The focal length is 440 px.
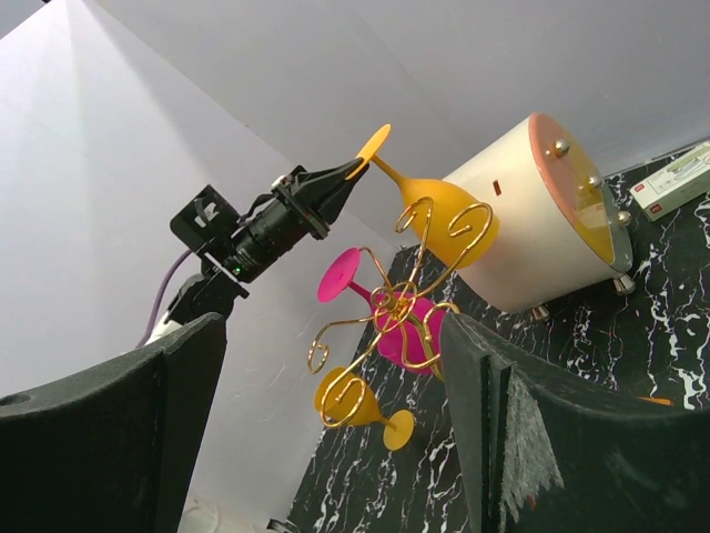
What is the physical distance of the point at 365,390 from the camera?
0.716 meters

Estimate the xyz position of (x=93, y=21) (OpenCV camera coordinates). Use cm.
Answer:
(-54.2, -51.4, 89.2)

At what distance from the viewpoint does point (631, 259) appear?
1.911 feet

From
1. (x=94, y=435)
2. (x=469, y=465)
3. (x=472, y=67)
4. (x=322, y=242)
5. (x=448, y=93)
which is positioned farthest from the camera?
(x=322, y=242)

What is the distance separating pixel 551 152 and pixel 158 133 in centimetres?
78.4

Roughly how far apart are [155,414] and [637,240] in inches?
28.03

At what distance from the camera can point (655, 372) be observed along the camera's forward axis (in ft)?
1.674

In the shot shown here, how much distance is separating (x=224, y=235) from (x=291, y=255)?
21.70 inches

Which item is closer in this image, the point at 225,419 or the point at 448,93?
the point at 448,93

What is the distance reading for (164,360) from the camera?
9.7 cm

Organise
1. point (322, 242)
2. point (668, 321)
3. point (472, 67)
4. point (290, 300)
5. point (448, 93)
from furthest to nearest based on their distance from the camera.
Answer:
point (322, 242)
point (290, 300)
point (448, 93)
point (472, 67)
point (668, 321)

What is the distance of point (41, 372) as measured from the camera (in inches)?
29.32

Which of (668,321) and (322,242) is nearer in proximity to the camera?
(668,321)

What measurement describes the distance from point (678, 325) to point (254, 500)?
2.698 feet

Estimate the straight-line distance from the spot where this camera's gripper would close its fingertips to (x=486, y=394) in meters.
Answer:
0.063

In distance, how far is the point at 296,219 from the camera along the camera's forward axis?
500 mm

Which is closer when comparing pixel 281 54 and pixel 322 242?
pixel 281 54

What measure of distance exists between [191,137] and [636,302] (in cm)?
90.3

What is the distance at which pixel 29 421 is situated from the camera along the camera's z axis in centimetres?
5.6

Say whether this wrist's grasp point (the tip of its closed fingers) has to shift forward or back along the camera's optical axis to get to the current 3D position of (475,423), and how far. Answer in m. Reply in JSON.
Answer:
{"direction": "back", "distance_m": 0.040}

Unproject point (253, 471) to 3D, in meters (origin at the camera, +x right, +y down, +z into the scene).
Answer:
(-0.215, 0.421, 0.912)

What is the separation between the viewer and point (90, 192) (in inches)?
32.90

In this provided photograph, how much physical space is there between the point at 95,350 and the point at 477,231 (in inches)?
28.09

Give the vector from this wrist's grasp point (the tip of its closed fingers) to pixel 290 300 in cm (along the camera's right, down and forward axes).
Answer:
(-14.7, 5.3, 88.4)

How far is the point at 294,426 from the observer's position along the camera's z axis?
98.0cm

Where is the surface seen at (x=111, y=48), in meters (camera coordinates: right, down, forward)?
(-0.511, -0.464, 0.902)

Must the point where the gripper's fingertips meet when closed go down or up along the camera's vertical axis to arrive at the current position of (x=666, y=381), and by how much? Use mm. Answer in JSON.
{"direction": "down", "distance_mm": 110}
